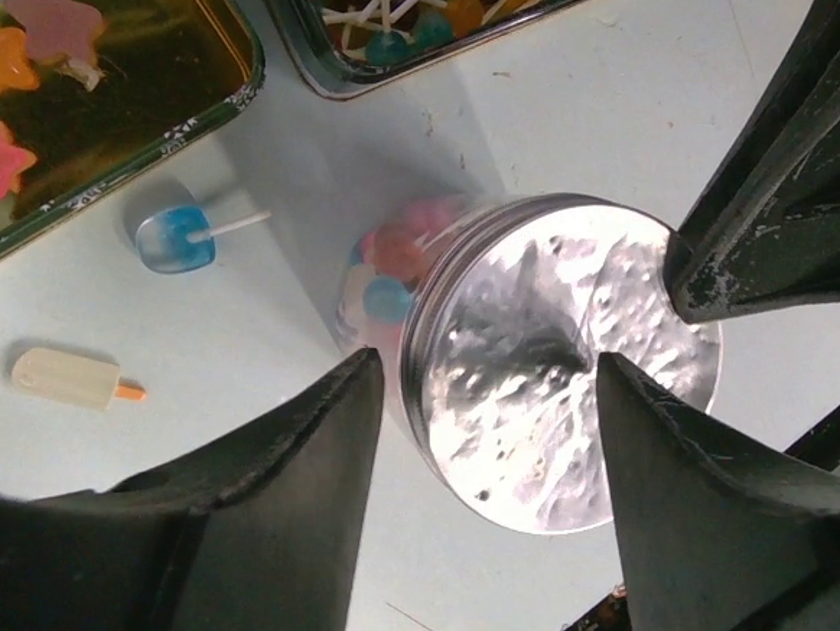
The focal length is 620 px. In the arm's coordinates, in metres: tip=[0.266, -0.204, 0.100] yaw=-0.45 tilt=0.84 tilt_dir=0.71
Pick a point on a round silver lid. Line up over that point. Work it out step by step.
Round silver lid: at (541, 293)
Where the gripper would land: (483, 365)
Error right in the image: about 0.013 m
Error up in the image: about 0.017 m
Image right, in the arm's axes = (cos(yaw), sin(yaw)) = (cos(-0.45), sin(-0.45)) = (0.900, -0.435)
Image up, in the arm's axes = (-sin(yaw), cos(yaw)) = (0.435, 0.900)
Move = error right * image right + error up * image up = 0.013 * (0.900, -0.435) + 0.017 * (0.435, 0.900) = (0.019, 0.010) m
Goal = tip + move = (0.266, -0.204) + (0.019, 0.010) = (0.285, -0.194) m
Distance to move = sqrt(0.019^2 + 0.010^2) = 0.021 m
Lined up before the move (within 0.02 m)? 0.021 >= 0.02, so no
